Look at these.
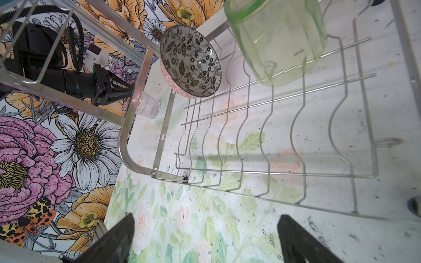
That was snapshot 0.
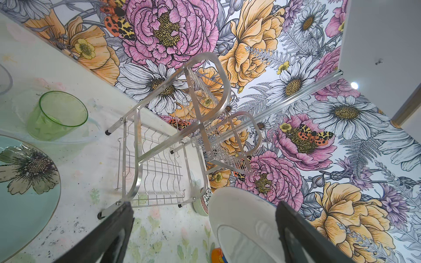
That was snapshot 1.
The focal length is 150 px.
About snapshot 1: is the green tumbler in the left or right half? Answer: left
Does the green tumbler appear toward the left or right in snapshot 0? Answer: right
